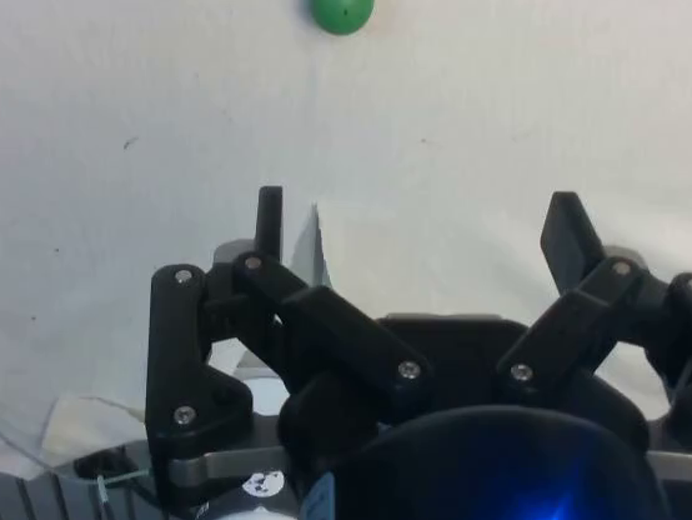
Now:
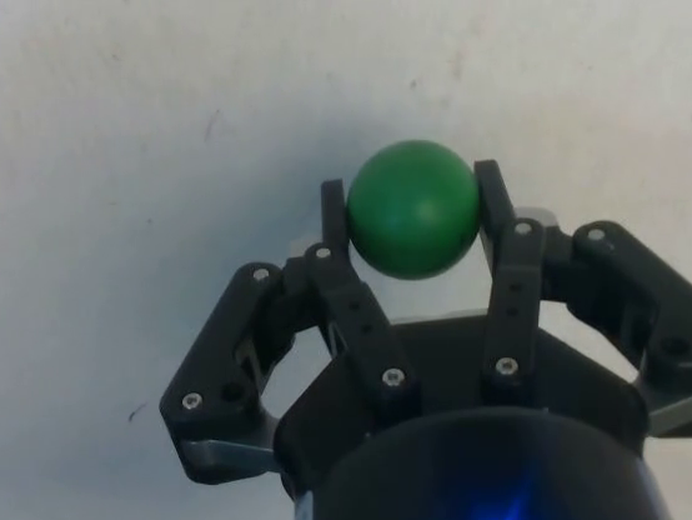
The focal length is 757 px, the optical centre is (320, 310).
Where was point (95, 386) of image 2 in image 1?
[107, 115]
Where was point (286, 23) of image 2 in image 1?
out of view
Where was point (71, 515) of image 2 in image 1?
[63, 225]
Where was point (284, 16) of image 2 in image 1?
out of view
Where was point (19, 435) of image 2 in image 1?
[42, 146]
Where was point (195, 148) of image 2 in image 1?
out of view
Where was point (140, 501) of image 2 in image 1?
[117, 222]
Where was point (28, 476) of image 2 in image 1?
[40, 184]
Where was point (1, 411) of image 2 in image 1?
[35, 123]
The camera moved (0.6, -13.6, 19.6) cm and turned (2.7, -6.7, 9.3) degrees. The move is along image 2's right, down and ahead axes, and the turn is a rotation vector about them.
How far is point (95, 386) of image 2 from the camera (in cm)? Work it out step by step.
In image 1: (107, 115)
Lens distortion: small
Corrected for the turn = (107, 115) rotated by (-2.7, 6.7, -9.3) degrees = (177, 186)
Disparity in y = 186 − 386 = -200 px
Pixels from centre = 186 − 310 = -124 px
Depth = (focal length × move down − pixels from centre × move ahead) ÷ disparity = (757 × (-13.6) − (-124) × 19.6) ÷ (-200) = (-10295.2 − (-2430.4)) ÷ (-200) = -7864.8 ÷ (-200) = 39.3 cm
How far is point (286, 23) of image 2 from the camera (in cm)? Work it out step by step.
In image 1: out of view, so can't triangulate
Depth ≈ 28.0 cm
